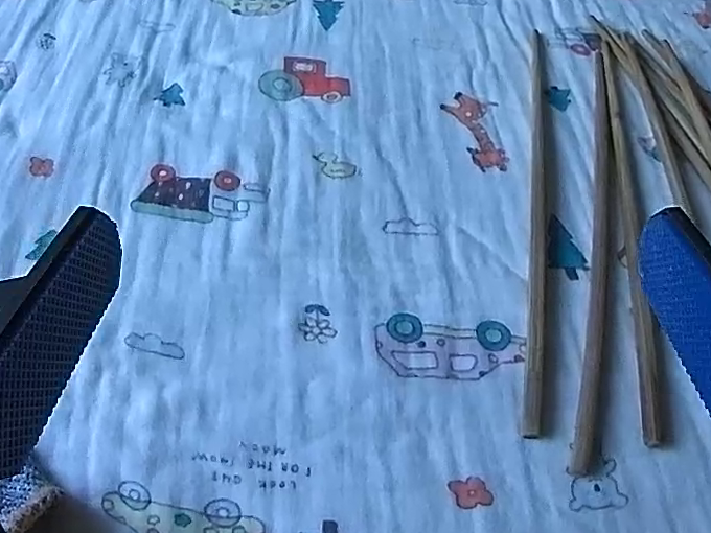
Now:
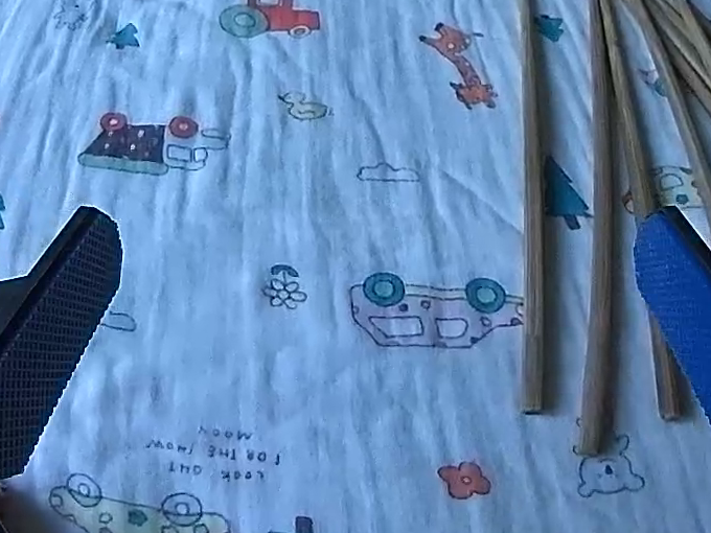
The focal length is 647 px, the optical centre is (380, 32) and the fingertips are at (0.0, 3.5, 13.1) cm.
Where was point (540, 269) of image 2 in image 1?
[541, 314]
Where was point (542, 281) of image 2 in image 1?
[543, 325]
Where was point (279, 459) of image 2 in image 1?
[310, 471]
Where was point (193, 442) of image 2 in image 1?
[235, 456]
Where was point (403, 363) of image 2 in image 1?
[419, 392]
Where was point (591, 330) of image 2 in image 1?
[585, 367]
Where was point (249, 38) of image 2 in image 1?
[286, 101]
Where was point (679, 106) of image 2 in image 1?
[672, 171]
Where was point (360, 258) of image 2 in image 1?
[384, 301]
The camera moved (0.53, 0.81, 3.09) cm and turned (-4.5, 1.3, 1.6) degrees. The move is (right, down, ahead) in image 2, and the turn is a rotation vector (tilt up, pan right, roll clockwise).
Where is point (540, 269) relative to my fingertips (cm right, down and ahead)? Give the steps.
Match in image 1: (541, 314)
Lens distortion: too large to triangulate
Estimated depth ≈ 19.8 cm
Right of the camera ≈ 5.3 cm
Down from the camera ≈ 7.8 cm
Offset = (right, down, depth) − fingertips = (5.3, 7.8, 19.8) − (0.0, 3.5, 13.1) = (5.3, 4.3, 6.7) cm
Is that point where the fingertips would close? no
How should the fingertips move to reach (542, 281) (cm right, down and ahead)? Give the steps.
Match in image 1: (543, 325)
Lens distortion: too large to triangulate
Estimated depth ≈ 19.5 cm
Right of the camera ≈ 5.3 cm
Down from the camera ≈ 8.1 cm
Offset = (right, down, depth) − fingertips = (5.3, 8.1, 19.5) − (0.0, 3.5, 13.1) = (5.3, 4.6, 6.4) cm
Is that point where the fingertips would close? no
